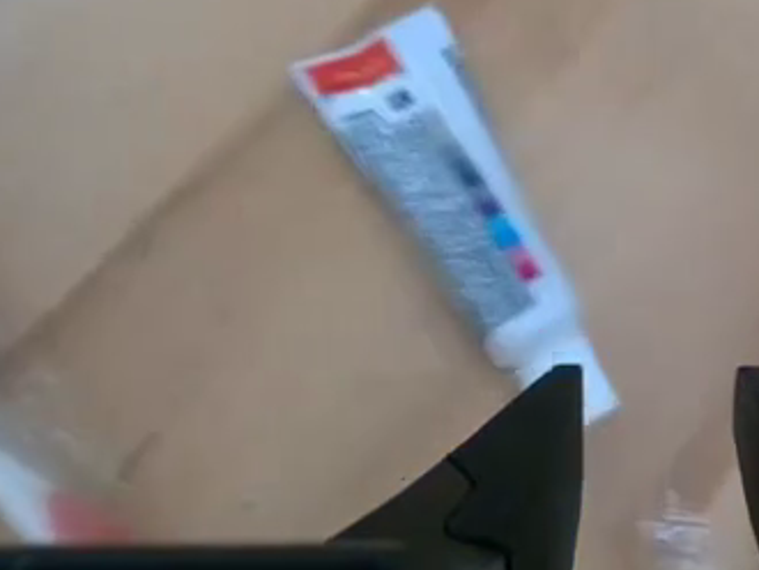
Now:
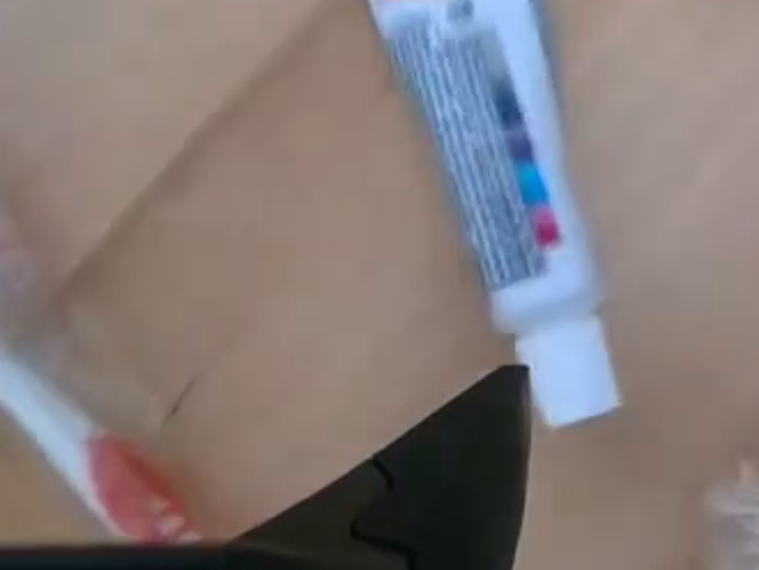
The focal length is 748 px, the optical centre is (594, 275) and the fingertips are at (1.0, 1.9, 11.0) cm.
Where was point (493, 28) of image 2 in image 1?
[434, 108]
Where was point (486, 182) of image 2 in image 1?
[460, 239]
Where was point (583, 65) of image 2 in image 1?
[516, 152]
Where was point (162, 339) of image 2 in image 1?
[120, 396]
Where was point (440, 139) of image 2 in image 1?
[405, 210]
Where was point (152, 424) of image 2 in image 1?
[108, 480]
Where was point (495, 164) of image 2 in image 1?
[465, 221]
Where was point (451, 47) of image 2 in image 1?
[399, 129]
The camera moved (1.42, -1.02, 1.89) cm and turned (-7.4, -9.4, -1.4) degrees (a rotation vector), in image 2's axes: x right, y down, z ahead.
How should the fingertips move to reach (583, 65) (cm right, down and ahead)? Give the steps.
Same point in image 1: (516, 152)
Lens distortion: small
Corrected for the turn = (516, 152) rotated by (7.4, 9.4, 1.4) degrees = (643, 50)
Disparity in x = 643 − 583 = 60 px
Pixels from centre = 643 − 594 = 49 px
Depth = (focal length × move right − pixels from centre × move ahead) / disparity = (748 × 1.42 − 49 × 1.89) / 60 = (1062.16 − 92.61) / 60 = 969.55 / 60 = 16.2 cm
Right of the camera = (x − centre x) × depth / focal length = (583 − 594) × 16.2 / 748 = -0.2 cm
Down from the camera = (y − centre y) × depth / focal length = (65 − 275) × 16.2 / 748 = -4.5 cm
Offset = (right, down, depth) − fingertips = (-0.2, -4.5, 16.2) − (1.0, 1.9, 11.0) = (-1.2, -6.4, 5.2) cm
Between the fingers? no
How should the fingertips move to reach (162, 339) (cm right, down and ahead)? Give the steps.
Same point in image 1: (120, 396)
Lens distortion: small
Corrected for the turn = (120, 396) rotated by (7.4, 9.4, 1.4) degrees = (280, 283)
Disparity in x = 280 − 162 = 118 px
Pixels from centre = 280 − 594 = -314 px
Depth = (focal length × move right − pixels from centre × move ahead) / disparity = (748 × 1.42 − (-314) × 1.89) / 118 = (1062.16 − (-593.46)) / 118 = 1655.62 / 118 = 14.0 cm
Right of the camera = (x − centre x) × depth / focal length = (162 − 594) × 14.0 / 748 = -8.1 cm
Down from the camera = (y − centre y) × depth / focal length = (339 − 275) × 14.0 / 748 = 1.2 cm
Offset = (right, down, depth) − fingertips = (-8.1, 1.2, 14.0) − (1.0, 1.9, 11.0) = (-9.1, -0.7, 3.0) cm
Between the fingers? no
